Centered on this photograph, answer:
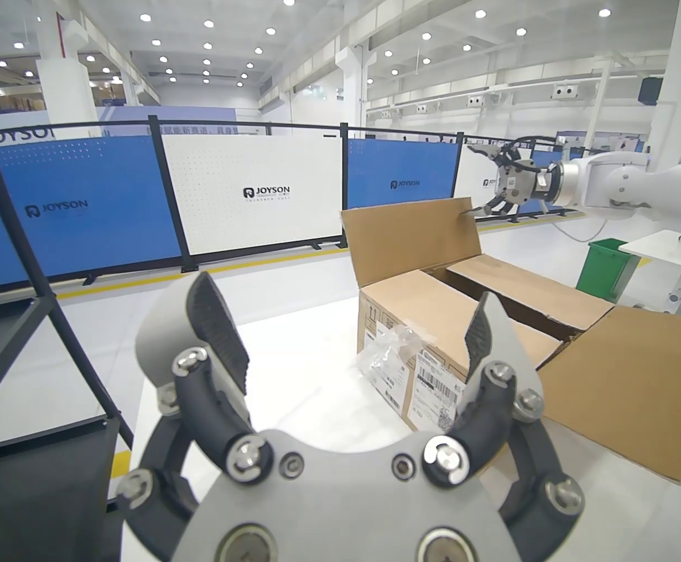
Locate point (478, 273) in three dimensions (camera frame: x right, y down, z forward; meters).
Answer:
(0.240, -0.012, 0.454)

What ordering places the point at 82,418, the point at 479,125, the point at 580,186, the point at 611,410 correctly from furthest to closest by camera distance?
the point at 479,125
the point at 82,418
the point at 580,186
the point at 611,410

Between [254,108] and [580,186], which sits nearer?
[580,186]

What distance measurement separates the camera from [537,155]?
10.819 feet

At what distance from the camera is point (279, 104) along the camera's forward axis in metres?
7.02

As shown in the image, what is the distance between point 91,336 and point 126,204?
3.425 feet

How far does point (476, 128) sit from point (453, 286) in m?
6.94

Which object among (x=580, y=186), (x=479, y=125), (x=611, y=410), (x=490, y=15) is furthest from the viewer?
(x=479, y=125)

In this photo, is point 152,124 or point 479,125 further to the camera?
point 479,125

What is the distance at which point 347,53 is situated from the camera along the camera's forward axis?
17.158ft

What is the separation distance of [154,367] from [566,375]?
314 millimetres

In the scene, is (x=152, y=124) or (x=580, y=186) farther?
(x=152, y=124)

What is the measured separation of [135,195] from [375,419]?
246.3cm

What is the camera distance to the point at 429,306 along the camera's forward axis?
1.153ft

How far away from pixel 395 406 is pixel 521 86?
705.8 centimetres

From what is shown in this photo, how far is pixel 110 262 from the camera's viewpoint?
2.12 metres

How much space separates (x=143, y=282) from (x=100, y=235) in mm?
466

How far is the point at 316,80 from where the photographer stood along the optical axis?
6.60 metres

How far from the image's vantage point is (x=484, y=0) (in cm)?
393.6

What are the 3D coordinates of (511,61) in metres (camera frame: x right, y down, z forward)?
(3.457, -4.471, 4.947)

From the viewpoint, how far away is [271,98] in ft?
22.64

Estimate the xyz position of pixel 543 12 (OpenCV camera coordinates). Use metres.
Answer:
(3.351, -4.462, 3.764)

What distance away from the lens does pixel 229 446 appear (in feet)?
0.21
